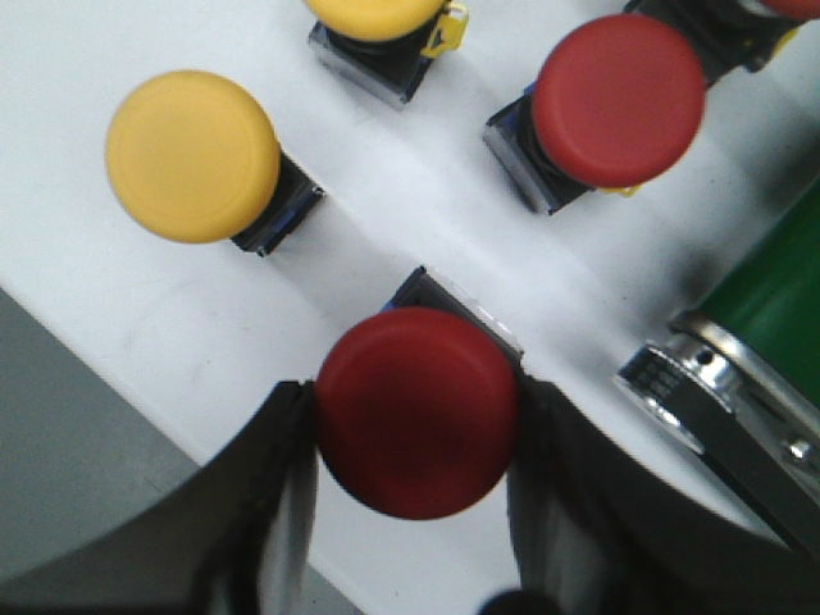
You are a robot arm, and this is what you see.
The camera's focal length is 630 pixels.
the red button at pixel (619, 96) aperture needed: 3.9 centimeters.
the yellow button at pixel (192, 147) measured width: 3.8 centimeters.
